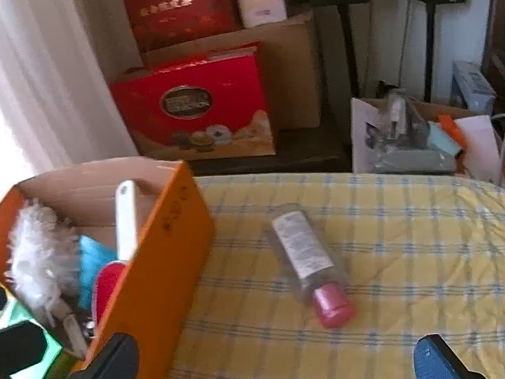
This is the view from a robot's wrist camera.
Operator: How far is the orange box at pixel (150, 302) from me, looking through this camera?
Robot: 9.2 inches.
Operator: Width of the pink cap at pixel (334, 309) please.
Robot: Maybe 1.1 inches.
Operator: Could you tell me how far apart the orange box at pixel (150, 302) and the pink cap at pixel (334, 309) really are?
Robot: Around 5.5 inches, point to point.
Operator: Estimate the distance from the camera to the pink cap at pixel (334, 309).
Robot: The depth is 9.7 inches.
